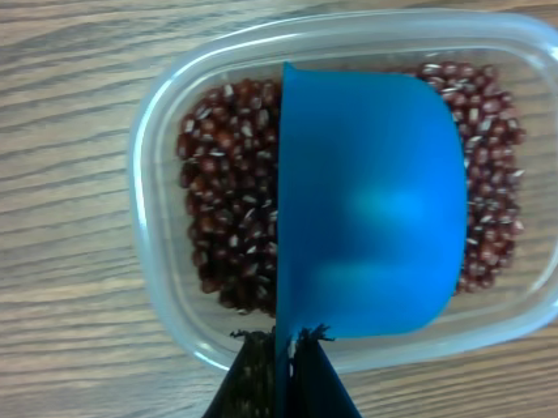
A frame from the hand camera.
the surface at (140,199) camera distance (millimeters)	131
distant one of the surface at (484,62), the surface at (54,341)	surface at (54,341)
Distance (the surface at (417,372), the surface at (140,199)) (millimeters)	181
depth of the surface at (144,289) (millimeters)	211
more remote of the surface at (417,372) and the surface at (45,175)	surface at (417,372)
